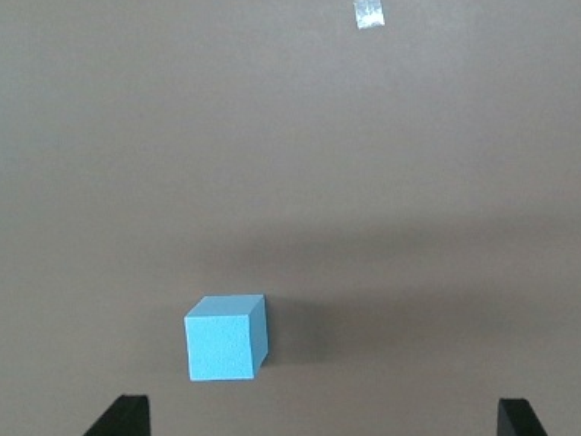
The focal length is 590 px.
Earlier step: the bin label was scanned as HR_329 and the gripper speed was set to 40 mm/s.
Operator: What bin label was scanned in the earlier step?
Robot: The bin label scanned was HR_329.
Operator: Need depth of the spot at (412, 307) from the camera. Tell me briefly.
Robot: Roughly 0.570m from the viewpoint.
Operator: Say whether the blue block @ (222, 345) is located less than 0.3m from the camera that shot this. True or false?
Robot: False.
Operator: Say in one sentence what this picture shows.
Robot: A light blue block sits on a plain grey-brown surface, with two dark gripper tips at the bottom edge and a small shiny silvery-white patch at the top.
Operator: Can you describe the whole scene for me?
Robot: The view looks onto a plain, mostly empty grey-brown surface with a blue block in the lower left part and soft shadows stretching to its right. Two dark gripper fingers poke in at the bottom edge, one on each side. A small shiny silvery-white piece is visible at the top.
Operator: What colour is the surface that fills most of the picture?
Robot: The surface is a brownish grey.
